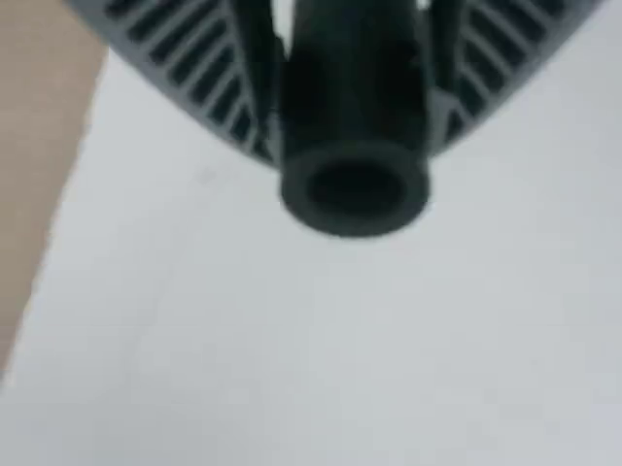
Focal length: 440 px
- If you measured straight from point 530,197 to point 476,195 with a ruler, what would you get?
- My estimate is 36 millimetres.
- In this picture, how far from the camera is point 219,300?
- Roughly 262 millimetres from the viewpoint.
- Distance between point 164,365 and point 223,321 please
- I'd say 41 millimetres.
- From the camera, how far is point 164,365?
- I'd say 258 millimetres.
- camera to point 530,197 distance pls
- I'd estimate 286 millimetres.
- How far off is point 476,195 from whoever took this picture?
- About 282 millimetres.
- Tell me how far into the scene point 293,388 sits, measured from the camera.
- Somewhere near 268 millimetres.
